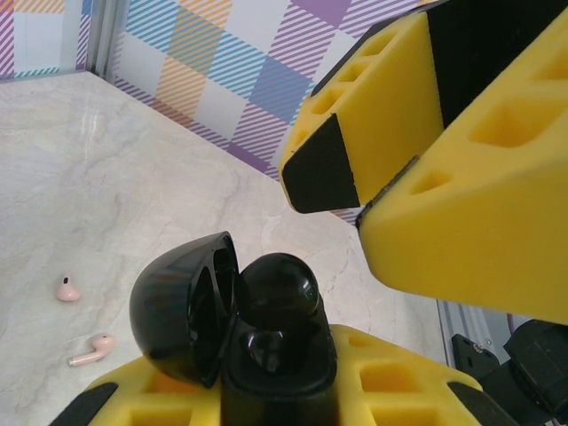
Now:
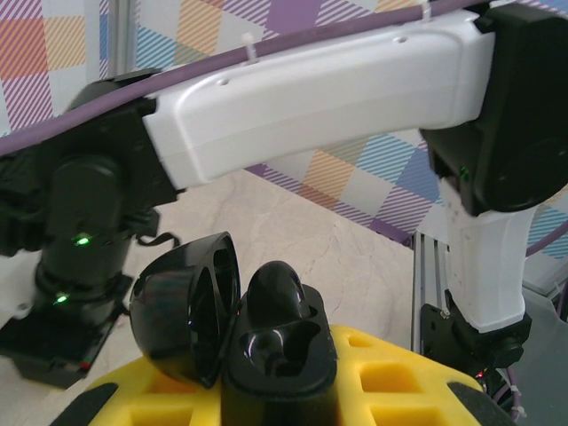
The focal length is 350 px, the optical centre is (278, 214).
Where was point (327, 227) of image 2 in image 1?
[342, 238]
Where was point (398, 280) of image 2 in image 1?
[423, 305]
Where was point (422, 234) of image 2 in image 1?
hidden
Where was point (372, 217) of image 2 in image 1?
hidden
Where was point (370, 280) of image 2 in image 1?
[395, 303]
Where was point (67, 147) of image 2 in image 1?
out of view
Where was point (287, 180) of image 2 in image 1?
hidden
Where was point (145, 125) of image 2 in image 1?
out of view
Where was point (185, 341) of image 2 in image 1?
on the gripper
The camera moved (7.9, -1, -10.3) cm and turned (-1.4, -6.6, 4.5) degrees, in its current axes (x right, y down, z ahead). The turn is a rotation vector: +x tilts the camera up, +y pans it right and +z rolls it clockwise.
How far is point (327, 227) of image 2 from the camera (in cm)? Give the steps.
Match in image 1: (342, 238)
Lens distortion: small
With the camera's turn undone = (342, 238) rotated by (1.4, 6.6, -4.5) degrees = (386, 223)
Parallax in x = 386 - 327 = 59 px
Pixels from centre = 386 - 278 = 108 px
Depth = (focal length × move right - pixels from centre × move ahead) / parallax = (350 × 7.9 - 108 × (-10.3)) / 59 = (2765 - (-1112.4)) / 59 = 3877.4 / 59 = 65.7 cm
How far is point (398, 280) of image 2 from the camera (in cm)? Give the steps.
Match in image 1: (423, 305)
Lens distortion: small
With the camera's turn undone = (423, 305) rotated by (1.4, 6.6, -4.5) degrees = (479, 287)
Parallax in x = 479 - 398 = 81 px
Pixels from centre = 479 - 278 = 201 px
Depth = (focal length × move right - pixels from centre × move ahead) / parallax = (350 × 7.9 - 201 × (-10.3)) / 81 = (2765 - (-2070.3)) / 81 = 4835.3 / 81 = 59.7 cm
